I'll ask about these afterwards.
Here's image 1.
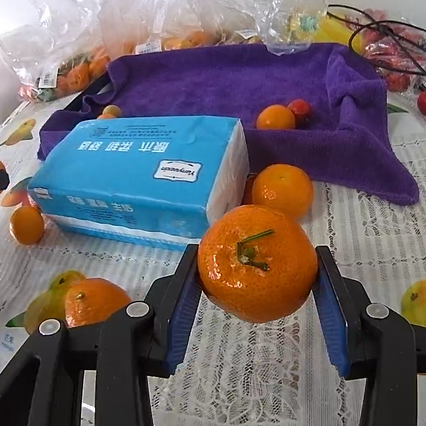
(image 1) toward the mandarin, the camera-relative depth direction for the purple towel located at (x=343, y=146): closer
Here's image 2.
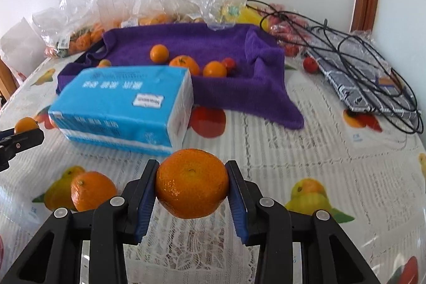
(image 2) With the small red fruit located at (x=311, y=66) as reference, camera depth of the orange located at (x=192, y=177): closer.
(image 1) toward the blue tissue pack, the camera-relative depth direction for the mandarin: farther
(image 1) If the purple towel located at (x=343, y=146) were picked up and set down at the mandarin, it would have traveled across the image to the left.
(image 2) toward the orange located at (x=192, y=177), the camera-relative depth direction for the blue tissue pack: closer
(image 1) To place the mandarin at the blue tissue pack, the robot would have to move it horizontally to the left in the image.
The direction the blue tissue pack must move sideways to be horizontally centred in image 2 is right.
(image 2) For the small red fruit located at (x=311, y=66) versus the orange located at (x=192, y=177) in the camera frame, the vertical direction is up.
